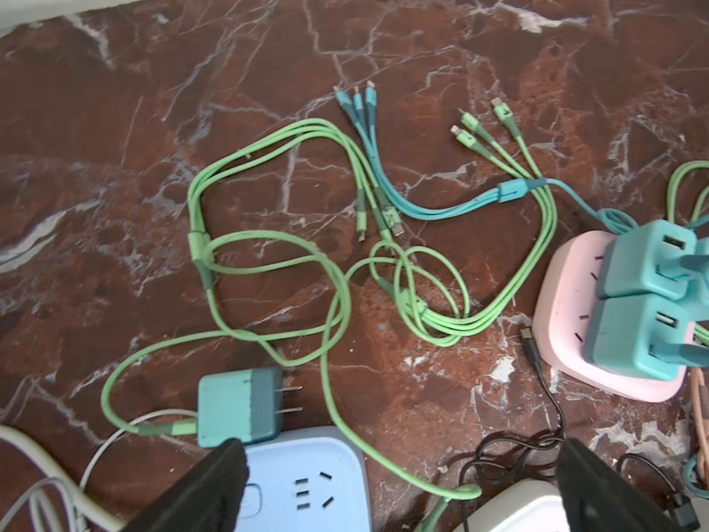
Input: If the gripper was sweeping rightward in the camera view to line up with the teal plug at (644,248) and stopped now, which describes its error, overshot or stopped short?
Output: stopped short
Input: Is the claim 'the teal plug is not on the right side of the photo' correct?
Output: no
